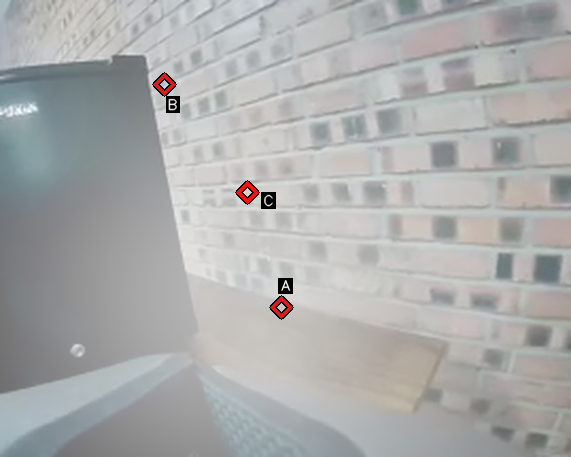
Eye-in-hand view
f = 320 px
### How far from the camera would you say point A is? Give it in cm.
63.8cm

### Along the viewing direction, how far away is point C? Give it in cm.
77.6cm

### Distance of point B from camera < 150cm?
yes

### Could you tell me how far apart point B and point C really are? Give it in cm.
40.8cm

